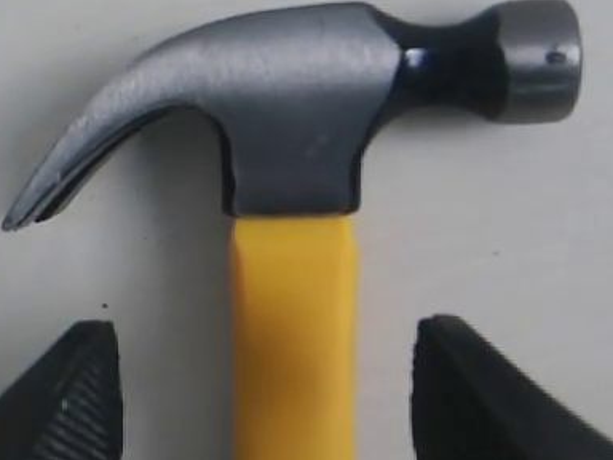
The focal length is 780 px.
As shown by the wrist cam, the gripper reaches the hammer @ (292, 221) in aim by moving up.
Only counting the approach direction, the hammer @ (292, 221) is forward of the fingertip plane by 3 centimeters.
